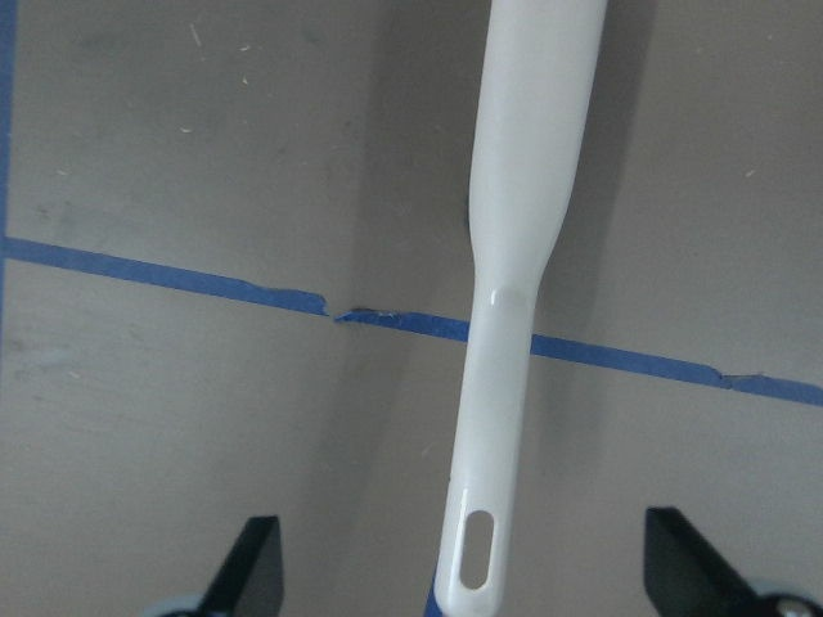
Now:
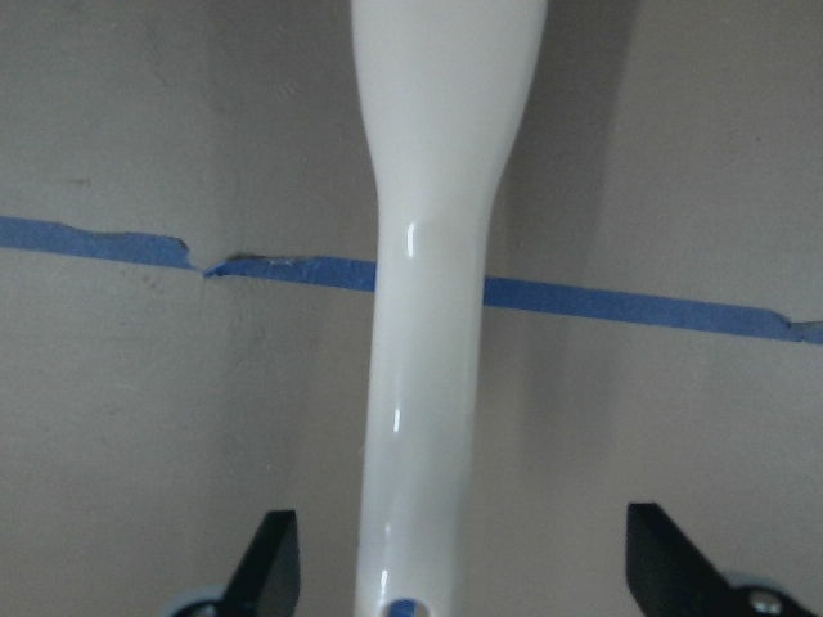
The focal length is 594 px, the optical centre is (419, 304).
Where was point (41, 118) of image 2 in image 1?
[247, 215]
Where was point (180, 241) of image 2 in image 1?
[322, 296]
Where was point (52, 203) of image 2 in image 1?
[242, 268]
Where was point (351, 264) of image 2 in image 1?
[432, 318]
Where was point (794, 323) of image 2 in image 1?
[724, 375]
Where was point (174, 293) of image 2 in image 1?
[311, 332]
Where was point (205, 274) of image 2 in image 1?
[334, 320]
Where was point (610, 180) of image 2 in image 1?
[602, 274]
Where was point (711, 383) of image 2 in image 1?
[670, 415]
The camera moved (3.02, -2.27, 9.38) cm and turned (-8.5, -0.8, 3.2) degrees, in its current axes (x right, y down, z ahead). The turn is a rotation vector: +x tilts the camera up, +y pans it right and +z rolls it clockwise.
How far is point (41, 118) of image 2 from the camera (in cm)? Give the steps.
Match in image 1: (247, 215)
Lens distortion: small
Without the rotation = (247, 215) rotated by (8.5, 0.8, -3.2) degrees = (243, 133)
Parallax in x = 243 - 41 = 202 px
Pixels from centre = 243 - 419 = -176 px
Depth = (focal length * move right - pixels from centre * move ahead) / parallax = (594 * 3.02 - (-176) * 9.38) / 202 = (1793.88 - (-1650.88)) / 202 = 3444.76 / 202 = 17.1 cm
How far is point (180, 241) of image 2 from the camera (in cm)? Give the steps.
Match in image 1: (322, 296)
Lens distortion: small
Without the rotation = (322, 296) rotated by (8.5, 0.8, -3.2) degrees = (327, 212)
Parallax in x = 327 - 180 = 147 px
Pixels from centre = 327 - 419 = -92 px
Depth = (focal length * move right - pixels from centre * move ahead) / parallax = (594 * 3.02 - (-92) * 9.38) / 147 = (1793.88 - (-862.96)) / 147 = 2656.84 / 147 = 18.1 cm
